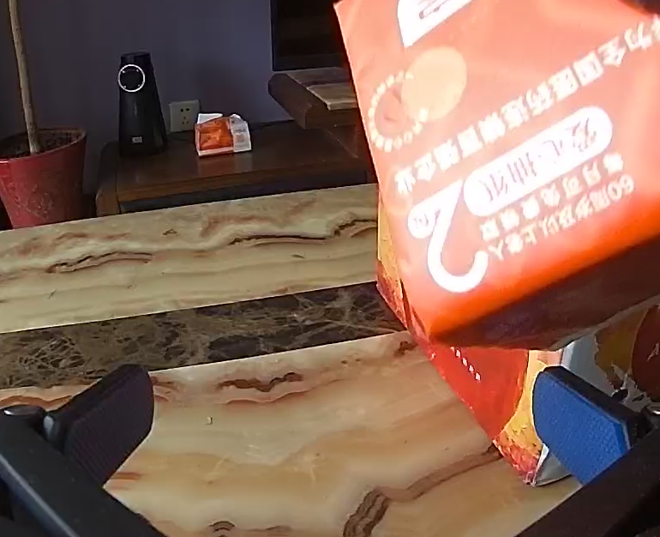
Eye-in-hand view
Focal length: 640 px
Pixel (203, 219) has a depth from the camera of 33.8 in.
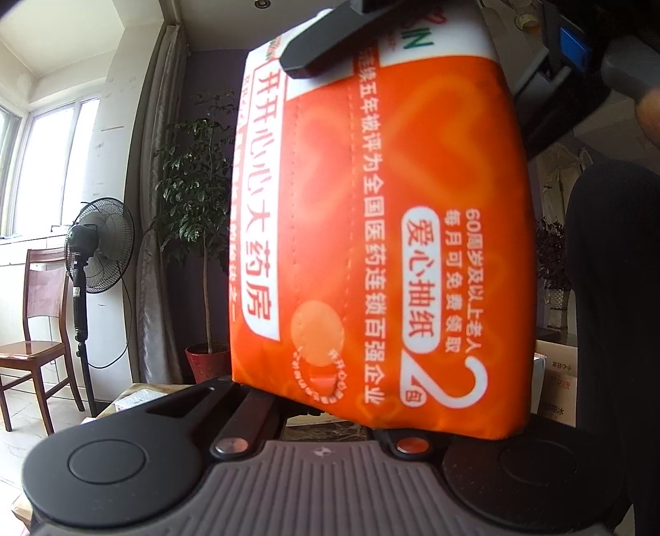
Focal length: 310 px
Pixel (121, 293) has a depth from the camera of 49.2 in.
